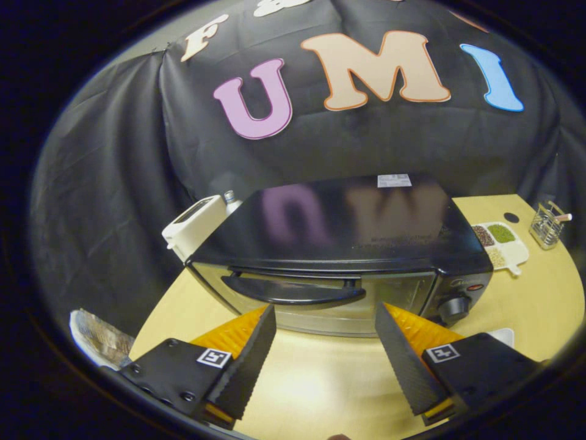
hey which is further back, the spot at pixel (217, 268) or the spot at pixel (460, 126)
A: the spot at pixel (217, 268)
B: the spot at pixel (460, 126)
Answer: B
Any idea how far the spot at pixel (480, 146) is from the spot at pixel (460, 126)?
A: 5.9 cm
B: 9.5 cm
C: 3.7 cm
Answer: B
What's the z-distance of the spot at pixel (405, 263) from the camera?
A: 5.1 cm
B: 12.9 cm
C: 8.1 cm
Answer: B
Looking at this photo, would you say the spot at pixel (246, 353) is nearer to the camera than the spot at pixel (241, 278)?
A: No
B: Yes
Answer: B
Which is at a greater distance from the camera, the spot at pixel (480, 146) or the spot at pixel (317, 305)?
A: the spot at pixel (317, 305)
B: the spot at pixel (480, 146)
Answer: B
